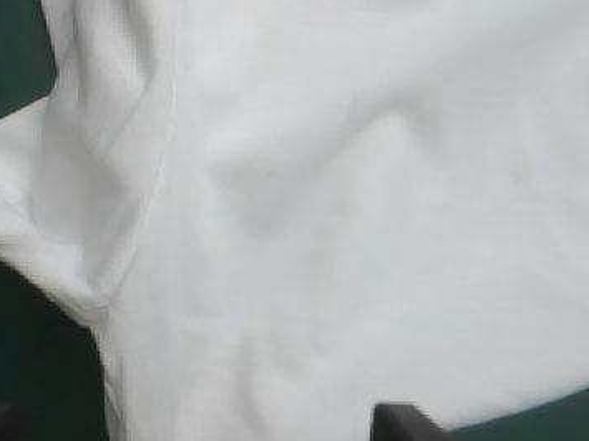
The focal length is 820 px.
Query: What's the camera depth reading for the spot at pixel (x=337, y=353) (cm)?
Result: around 25.0 centimeters
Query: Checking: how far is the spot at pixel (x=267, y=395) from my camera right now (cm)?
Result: around 23.8 centimeters
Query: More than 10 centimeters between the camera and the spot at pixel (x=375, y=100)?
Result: yes
